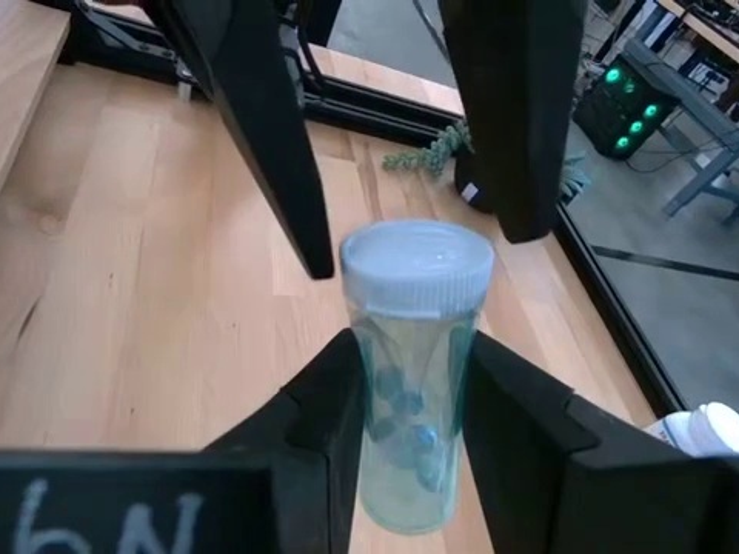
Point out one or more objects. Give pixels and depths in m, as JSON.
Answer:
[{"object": "white cap", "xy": [416, 271], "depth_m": 0.081}]

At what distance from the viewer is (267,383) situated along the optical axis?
313 millimetres

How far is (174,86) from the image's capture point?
483 millimetres

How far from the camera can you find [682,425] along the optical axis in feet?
1.123

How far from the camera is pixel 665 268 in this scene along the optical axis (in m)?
2.575

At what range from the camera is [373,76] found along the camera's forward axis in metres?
0.674

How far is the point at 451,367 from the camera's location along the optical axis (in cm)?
8.9

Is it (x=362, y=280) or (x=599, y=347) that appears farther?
(x=599, y=347)

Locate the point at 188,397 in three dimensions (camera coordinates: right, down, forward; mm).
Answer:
(-105, 70, 287)

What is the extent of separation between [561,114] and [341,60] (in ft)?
2.105

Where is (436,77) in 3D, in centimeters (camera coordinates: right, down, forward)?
(41.5, -123.0, 305.0)

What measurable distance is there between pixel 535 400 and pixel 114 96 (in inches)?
18.88

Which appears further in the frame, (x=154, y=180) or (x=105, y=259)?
(x=154, y=180)

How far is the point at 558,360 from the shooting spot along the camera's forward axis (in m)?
0.436

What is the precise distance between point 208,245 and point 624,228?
2.769 m

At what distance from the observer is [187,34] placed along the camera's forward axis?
0.075 metres

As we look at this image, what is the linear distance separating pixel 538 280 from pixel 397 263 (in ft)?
1.489

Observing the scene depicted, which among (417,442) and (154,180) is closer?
(417,442)
